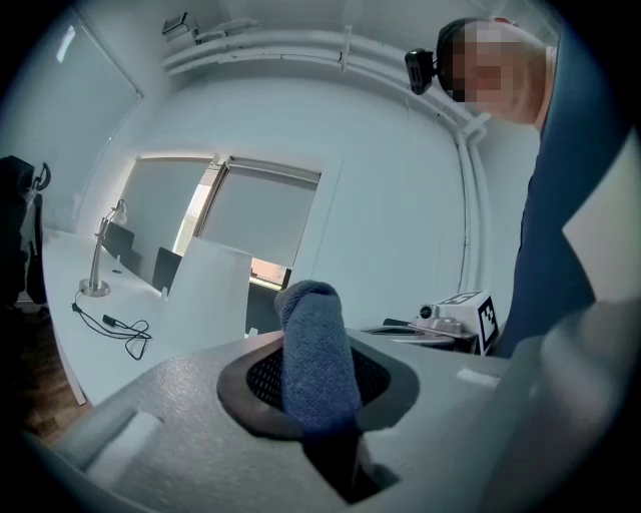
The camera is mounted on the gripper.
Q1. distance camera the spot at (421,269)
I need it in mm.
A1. around 801 mm

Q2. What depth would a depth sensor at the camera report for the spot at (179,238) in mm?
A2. around 857 mm

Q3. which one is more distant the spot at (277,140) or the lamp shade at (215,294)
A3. the spot at (277,140)

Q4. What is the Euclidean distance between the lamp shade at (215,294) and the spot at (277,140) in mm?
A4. around 1022 mm

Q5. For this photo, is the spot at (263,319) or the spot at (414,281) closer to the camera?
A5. the spot at (263,319)

